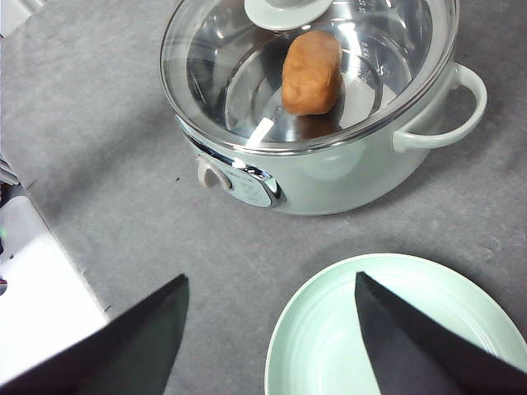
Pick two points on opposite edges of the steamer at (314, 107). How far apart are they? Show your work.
True span: about 23.2 cm
Edge pixels: (172, 107), (485, 107)
Span in pixels = 485 - 172 = 313 px
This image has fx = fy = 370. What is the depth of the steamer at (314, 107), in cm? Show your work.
Depth = focal length * true span / span in pixels = 370 * 23.2 / 313 = 27.4 cm
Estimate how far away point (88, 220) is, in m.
0.45
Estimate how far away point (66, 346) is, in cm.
39.0
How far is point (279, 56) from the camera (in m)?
0.42
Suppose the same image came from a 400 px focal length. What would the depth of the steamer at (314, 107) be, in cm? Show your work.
Depth = focal length * true span / span in pixels = 400 * 23.2 / 313 = 29.6 cm
